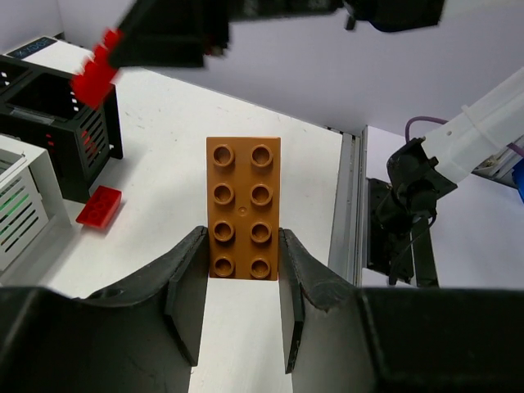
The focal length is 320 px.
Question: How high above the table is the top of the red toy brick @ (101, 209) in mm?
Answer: 25

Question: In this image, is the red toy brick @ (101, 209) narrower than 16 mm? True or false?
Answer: false

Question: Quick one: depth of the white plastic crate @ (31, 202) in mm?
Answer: 346

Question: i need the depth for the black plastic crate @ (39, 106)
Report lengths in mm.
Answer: 410

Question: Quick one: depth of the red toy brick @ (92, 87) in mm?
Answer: 272

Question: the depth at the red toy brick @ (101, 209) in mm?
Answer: 418

